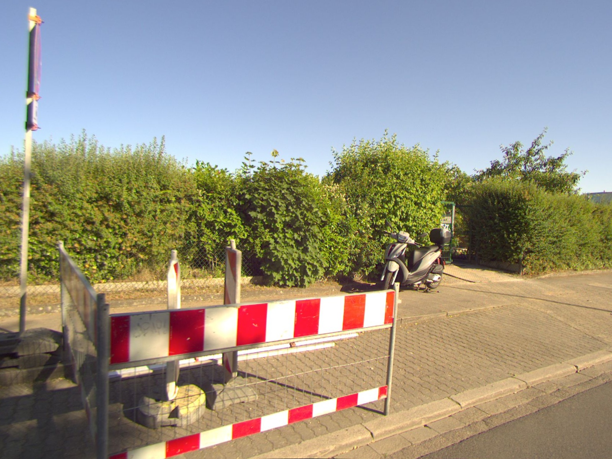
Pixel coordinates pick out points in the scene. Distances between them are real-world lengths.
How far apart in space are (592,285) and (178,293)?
31.3ft

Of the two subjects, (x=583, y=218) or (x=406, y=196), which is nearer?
(x=406, y=196)

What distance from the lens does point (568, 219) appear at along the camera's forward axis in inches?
454

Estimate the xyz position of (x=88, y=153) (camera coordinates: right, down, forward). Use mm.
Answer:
(-3248, -1094, 5668)

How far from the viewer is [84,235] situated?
5.48 m

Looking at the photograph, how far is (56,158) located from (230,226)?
2676mm

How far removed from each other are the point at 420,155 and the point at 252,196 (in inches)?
170

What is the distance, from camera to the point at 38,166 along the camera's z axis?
17.0ft

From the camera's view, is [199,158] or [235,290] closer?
[235,290]

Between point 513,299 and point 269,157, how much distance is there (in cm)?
527

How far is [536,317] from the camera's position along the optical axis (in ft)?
19.8

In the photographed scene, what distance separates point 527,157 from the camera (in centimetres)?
1401

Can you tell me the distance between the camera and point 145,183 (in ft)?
19.1

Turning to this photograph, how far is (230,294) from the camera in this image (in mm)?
6183

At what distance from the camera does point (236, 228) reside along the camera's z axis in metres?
6.58

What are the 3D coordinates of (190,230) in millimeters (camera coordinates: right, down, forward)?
(-1932, 7, 6333)

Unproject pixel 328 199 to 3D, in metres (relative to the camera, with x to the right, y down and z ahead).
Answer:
(0.43, -0.54, 7.20)

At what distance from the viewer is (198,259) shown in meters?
7.34

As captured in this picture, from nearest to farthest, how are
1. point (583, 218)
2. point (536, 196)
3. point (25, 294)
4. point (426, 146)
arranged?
point (25, 294) < point (426, 146) < point (536, 196) < point (583, 218)

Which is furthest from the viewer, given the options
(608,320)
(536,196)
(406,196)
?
(536,196)

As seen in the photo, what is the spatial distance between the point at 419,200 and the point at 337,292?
9.02 feet

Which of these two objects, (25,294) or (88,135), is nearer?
(25,294)

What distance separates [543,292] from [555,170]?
7356 millimetres
